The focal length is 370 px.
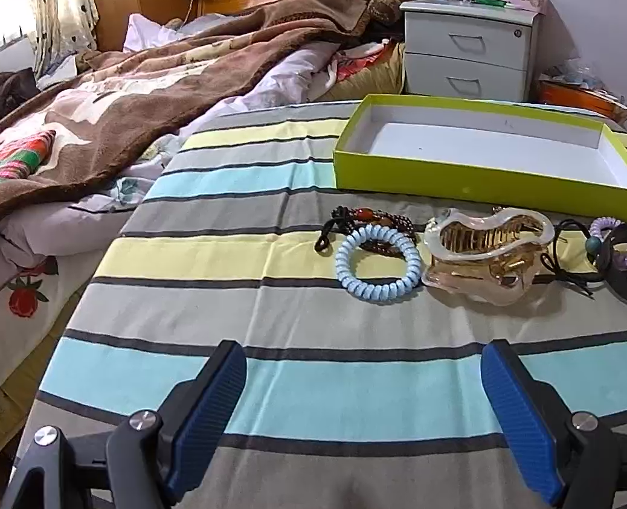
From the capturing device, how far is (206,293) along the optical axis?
23.5cm

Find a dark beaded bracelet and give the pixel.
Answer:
[367,217]

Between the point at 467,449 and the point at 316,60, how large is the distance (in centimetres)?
94.0

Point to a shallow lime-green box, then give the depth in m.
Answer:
(488, 177), 0.248 m

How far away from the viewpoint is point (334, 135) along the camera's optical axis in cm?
38.0

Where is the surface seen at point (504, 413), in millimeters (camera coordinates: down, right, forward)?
(46, 52, 88)

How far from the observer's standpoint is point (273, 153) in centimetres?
36.9

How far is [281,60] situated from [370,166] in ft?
2.21

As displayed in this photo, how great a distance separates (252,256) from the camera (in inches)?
10.08

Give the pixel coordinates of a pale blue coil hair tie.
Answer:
(378,266)

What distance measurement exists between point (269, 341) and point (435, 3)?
1181 millimetres

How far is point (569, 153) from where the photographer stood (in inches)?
12.33

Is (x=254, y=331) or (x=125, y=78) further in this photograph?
(x=125, y=78)

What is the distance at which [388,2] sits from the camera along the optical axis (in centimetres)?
95.3

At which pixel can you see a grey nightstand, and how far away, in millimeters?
[467,51], 897 millimeters

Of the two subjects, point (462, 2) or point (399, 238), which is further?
point (462, 2)

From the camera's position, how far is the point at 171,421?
78 mm

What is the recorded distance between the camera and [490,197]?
260 millimetres

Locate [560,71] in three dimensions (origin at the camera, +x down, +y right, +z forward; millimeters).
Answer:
(-677, 884, 1015)

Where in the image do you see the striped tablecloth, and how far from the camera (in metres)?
(367, 392), 0.171 metres

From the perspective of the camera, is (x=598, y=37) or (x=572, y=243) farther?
(x=598, y=37)

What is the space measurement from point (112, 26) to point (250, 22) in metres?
1.40

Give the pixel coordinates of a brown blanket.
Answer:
[83, 132]
